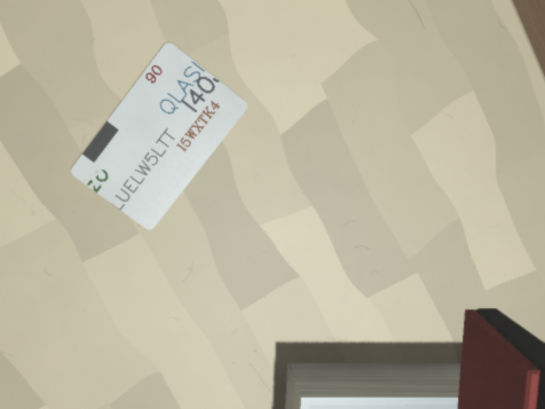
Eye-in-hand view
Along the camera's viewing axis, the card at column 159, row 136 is 36.4 centimeters out.
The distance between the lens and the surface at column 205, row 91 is 36.2 centimeters.
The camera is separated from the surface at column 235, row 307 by 39.3 centimeters.
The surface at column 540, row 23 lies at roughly 107.2 centimeters from the camera.
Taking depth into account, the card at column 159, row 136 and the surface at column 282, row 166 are 6.7 centimeters apart.
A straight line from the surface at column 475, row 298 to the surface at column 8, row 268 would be 26.1 centimeters long.
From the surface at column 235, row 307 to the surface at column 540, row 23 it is 85.5 centimeters.
